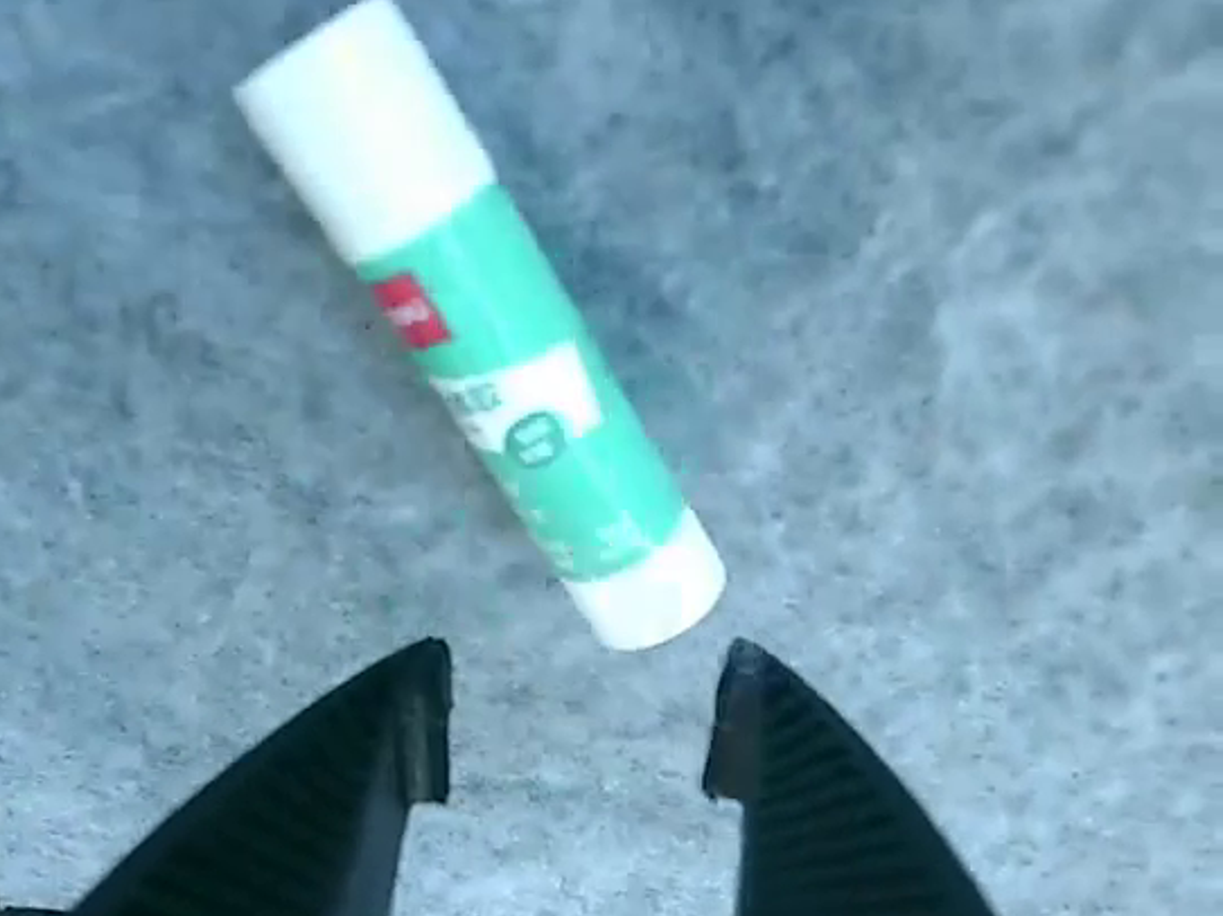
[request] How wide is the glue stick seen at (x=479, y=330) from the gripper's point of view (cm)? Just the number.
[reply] 1.9
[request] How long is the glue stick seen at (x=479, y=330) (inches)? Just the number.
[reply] 3.3
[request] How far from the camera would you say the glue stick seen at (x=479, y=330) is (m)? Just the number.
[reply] 0.115
